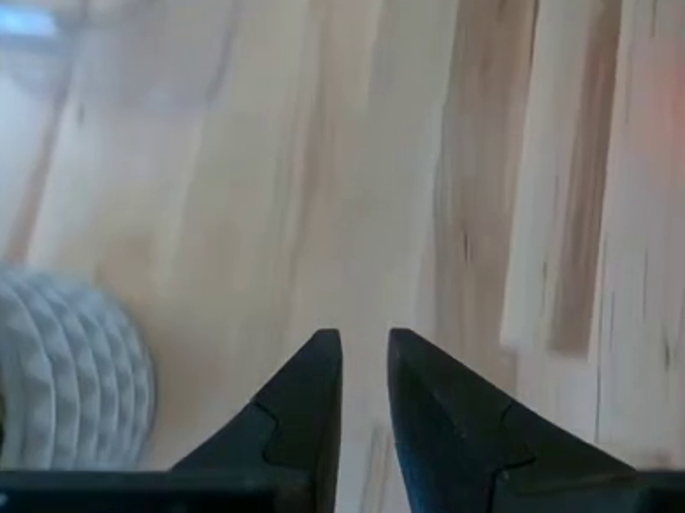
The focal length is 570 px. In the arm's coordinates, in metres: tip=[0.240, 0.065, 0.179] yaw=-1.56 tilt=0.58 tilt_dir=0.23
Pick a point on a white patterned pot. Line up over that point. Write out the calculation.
White patterned pot: pixel (76, 392)
Spot straight below the gripper: (391, 373)
Offset right in the picture ≈ -0.118 m
Offset up in the picture ≈ -0.008 m
Picture right, in the arm's axes = (cos(yaw), sin(yaw)) = (cos(-1.56), sin(-1.56)) = (0.011, -1.000)
Picture up, in the arm's axes = (-sin(yaw), cos(yaw)) = (1.000, 0.011)
Move = offset right × picture right + offset up × picture up = -0.118 × (0.011, -1.000) + (-0.008) × (1.000, 0.011) = (-0.009, 0.118) m
Goal = tip + move = (0.240, 0.065) + (-0.009, 0.118) = (0.231, 0.183) m
Length of the move = √((-0.009)² + 0.118²) = 0.118 m
Already lined up (within 0.02 m)? 0.118 ≥ 0.02, so no
